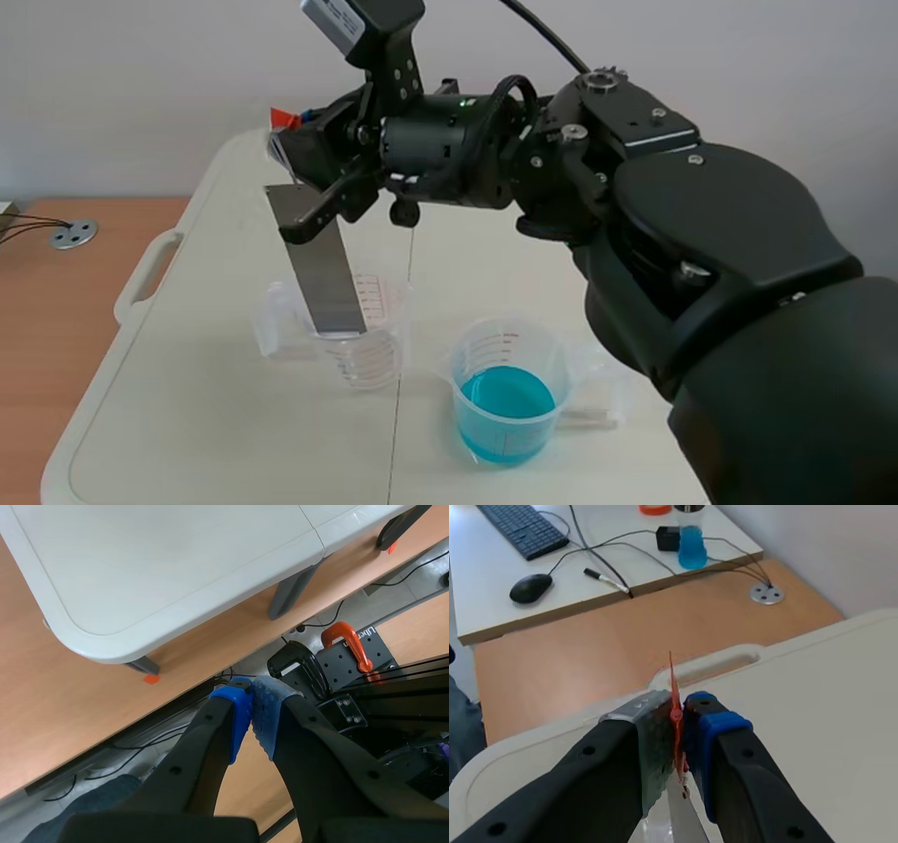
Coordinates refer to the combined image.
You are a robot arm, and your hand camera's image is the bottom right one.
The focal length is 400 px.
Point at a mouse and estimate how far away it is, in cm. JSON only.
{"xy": [531, 588], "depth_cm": 84.9}
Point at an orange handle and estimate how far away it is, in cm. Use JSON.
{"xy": [674, 722], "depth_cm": 12.5}
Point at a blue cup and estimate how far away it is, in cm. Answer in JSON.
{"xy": [691, 549], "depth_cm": 91.9}
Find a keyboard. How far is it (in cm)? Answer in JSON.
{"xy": [521, 518], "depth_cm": 106.8}
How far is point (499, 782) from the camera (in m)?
0.34
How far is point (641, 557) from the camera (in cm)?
96.1
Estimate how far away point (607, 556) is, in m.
0.96
